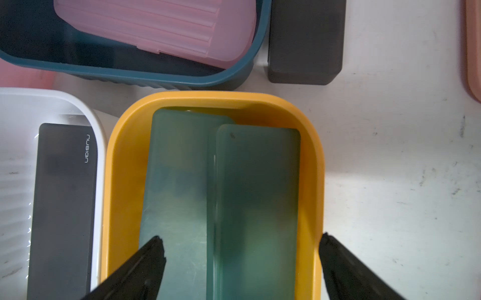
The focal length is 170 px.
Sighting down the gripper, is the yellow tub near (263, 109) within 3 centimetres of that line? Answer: No
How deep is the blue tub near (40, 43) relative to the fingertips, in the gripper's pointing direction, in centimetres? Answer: 13.4
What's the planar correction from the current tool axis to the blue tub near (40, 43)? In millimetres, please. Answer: left by 205, then up by 101
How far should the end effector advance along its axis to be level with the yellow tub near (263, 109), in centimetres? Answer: 6.7
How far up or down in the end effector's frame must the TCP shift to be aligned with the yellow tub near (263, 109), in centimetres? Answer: up by 5.5
